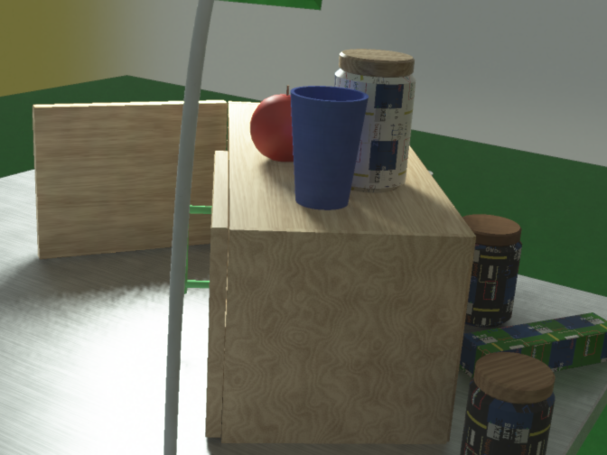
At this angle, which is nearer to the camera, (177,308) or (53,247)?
(177,308)

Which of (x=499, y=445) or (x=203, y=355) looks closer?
(x=499, y=445)

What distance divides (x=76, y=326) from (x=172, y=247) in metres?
0.48

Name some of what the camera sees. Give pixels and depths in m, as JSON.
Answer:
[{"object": "jar", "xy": [381, 115], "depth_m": 0.825}, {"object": "cup", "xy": [325, 143], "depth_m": 0.771}, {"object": "box", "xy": [547, 342], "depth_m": 0.941}]

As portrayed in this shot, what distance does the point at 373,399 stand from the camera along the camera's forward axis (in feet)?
2.61

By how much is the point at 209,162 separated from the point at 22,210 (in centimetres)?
31.4

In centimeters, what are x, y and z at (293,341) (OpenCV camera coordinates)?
(-0.9, 9.5, 77.1)

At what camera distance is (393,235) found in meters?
0.75

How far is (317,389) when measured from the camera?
2.586 ft

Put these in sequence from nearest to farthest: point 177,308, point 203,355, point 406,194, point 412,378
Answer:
point 177,308, point 412,378, point 406,194, point 203,355

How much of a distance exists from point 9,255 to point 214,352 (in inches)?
19.72

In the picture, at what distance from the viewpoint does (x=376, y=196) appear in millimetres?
845

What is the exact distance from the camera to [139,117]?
1.15 m

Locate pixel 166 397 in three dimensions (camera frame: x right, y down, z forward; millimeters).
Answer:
(-85, 105, 574)

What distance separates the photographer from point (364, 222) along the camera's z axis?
0.77 m

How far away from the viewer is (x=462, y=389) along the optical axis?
913 millimetres

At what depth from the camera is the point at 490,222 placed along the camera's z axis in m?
1.05

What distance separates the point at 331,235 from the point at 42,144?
20.18 inches
